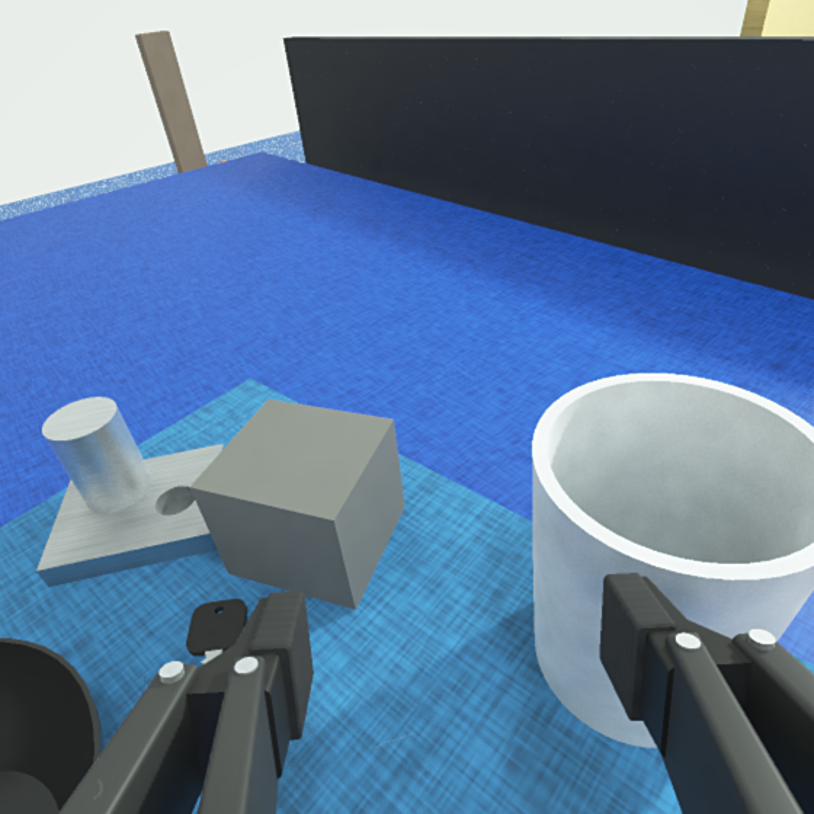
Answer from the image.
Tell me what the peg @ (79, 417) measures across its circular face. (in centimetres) Approximately 3.6 cm.
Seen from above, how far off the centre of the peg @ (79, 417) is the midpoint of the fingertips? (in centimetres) Approximately 23.6 cm.
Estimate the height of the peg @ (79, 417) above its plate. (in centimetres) Approximately 5.2 cm.
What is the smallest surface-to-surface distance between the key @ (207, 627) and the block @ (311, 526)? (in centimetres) Approximately 1.3 cm.
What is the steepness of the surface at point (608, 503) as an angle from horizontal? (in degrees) Approximately 87°.
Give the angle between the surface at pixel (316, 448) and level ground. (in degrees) Approximately 0°.
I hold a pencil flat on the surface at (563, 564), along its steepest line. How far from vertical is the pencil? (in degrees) Approximately 3°.
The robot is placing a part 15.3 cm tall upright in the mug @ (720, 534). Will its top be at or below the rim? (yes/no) No.
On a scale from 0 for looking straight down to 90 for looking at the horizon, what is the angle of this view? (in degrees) Approximately 53°.
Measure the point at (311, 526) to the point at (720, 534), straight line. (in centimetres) Approximately 16.1 cm.
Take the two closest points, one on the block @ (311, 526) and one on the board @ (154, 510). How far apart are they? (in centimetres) Approximately 1.1 cm.
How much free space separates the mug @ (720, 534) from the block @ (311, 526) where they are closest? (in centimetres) Approximately 7.6 cm.
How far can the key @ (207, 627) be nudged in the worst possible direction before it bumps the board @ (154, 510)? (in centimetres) Approximately 3.5 cm.
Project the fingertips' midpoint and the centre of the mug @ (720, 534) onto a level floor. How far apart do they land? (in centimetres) Approximately 8.6 cm.
